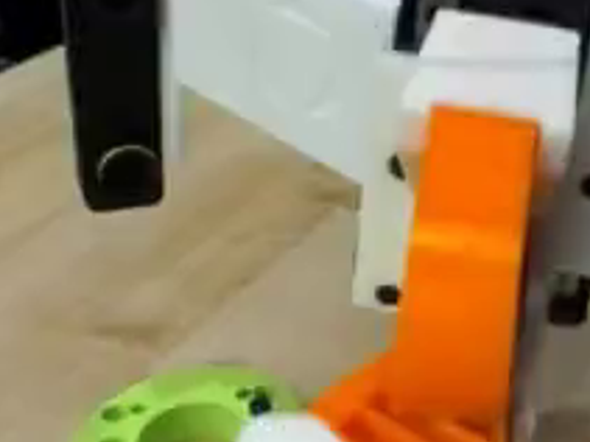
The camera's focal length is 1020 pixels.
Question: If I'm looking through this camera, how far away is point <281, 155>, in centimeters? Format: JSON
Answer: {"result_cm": 63.5}

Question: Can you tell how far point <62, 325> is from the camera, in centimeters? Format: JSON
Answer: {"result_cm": 49.9}

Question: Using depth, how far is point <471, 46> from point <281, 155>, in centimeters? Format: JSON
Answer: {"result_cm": 43.5}

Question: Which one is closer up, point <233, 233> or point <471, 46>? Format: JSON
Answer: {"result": "point <471, 46>"}

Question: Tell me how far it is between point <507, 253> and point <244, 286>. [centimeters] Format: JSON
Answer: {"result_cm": 35.7}

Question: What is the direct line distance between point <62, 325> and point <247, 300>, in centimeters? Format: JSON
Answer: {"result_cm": 8.3}

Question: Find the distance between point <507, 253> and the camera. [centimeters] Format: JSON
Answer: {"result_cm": 16.1}

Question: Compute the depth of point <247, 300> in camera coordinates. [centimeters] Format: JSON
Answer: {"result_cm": 50.3}

